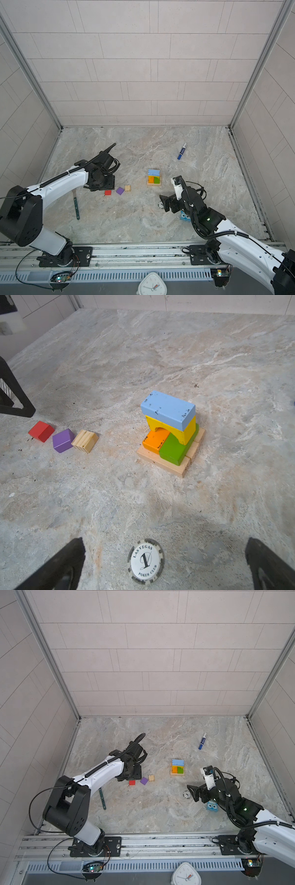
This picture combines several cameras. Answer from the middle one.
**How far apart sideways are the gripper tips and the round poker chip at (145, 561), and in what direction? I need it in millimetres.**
18 millimetres left.

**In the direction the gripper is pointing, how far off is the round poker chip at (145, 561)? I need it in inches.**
The round poker chip at (145, 561): 2.0 inches.

